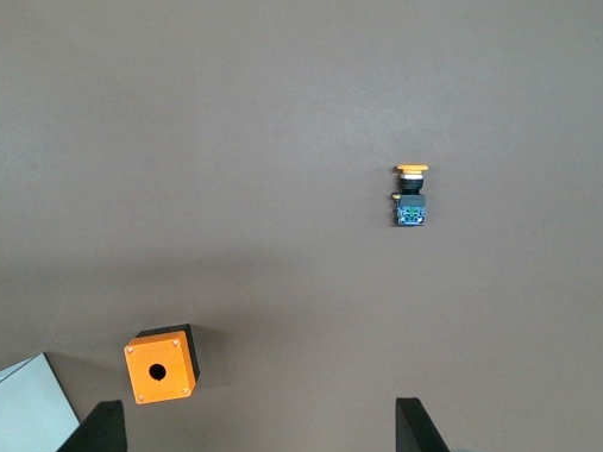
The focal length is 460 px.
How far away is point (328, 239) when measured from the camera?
24.22 inches

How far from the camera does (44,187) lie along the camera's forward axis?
1.976 feet

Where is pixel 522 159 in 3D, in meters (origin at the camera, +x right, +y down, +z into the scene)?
(0.289, -0.086, 0.608)

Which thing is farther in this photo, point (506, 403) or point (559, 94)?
point (506, 403)

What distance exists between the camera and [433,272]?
622mm

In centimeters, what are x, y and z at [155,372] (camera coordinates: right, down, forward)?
(-18.6, 18.7, 57.3)

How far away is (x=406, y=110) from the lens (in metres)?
0.599

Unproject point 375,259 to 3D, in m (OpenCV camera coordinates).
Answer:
(0.098, 0.046, 0.619)

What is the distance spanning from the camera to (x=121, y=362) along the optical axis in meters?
0.628

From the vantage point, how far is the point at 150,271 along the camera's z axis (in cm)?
61.6

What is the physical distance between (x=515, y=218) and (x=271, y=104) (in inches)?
13.97

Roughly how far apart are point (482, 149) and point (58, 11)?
570 mm

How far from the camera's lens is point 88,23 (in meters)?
0.581

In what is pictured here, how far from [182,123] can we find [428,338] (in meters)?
0.439

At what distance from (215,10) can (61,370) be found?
1.735 ft

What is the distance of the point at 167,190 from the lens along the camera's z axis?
1.987 feet

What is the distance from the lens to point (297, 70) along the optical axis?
1.941ft

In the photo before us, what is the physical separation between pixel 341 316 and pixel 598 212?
0.369 metres

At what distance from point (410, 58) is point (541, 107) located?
18.1 cm

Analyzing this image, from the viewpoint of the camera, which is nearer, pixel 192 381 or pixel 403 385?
pixel 192 381

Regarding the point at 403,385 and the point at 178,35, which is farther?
the point at 403,385
